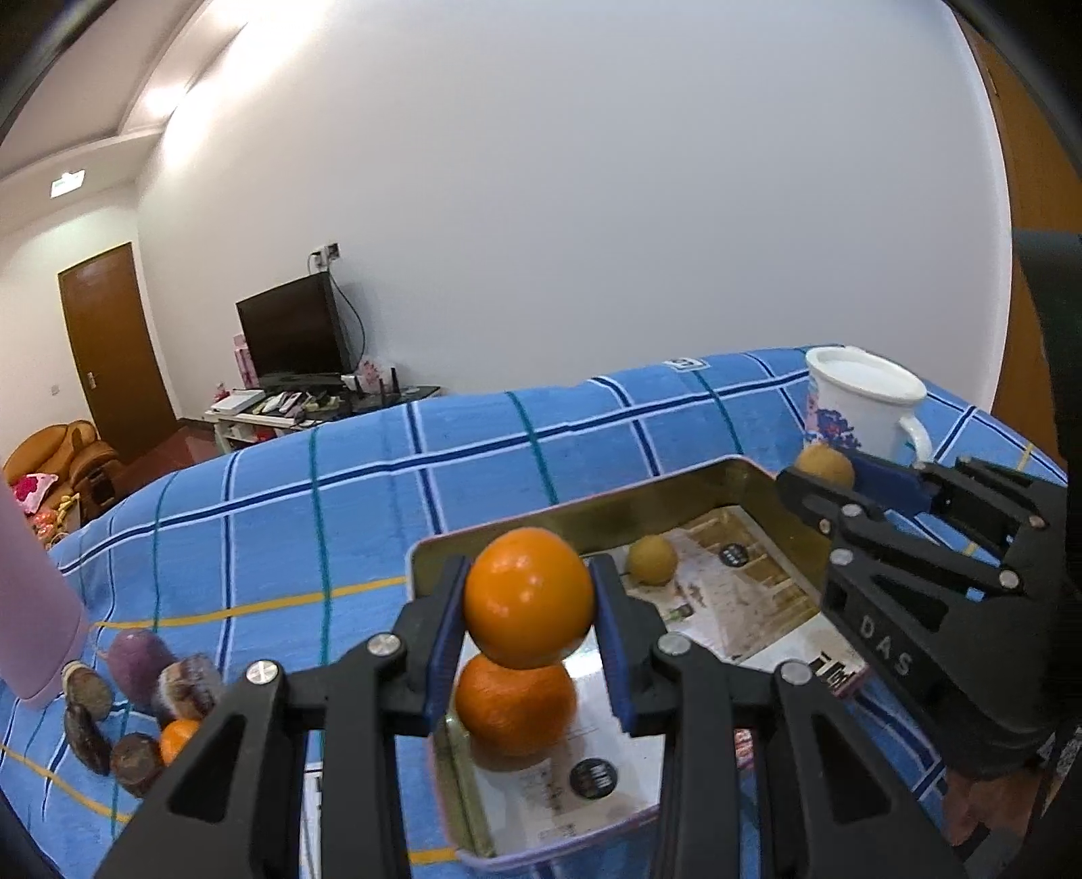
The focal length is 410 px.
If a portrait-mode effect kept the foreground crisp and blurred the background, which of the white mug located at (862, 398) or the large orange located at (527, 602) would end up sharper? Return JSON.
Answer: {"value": "the large orange"}
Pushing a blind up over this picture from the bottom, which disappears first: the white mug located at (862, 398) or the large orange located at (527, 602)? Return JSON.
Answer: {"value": "the large orange"}
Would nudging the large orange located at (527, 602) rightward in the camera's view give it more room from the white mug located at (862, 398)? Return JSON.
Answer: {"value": "no"}
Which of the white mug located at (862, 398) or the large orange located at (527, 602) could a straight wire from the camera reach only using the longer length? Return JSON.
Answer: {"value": "the white mug"}
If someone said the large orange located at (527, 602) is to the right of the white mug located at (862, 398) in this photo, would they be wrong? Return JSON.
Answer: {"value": "yes"}
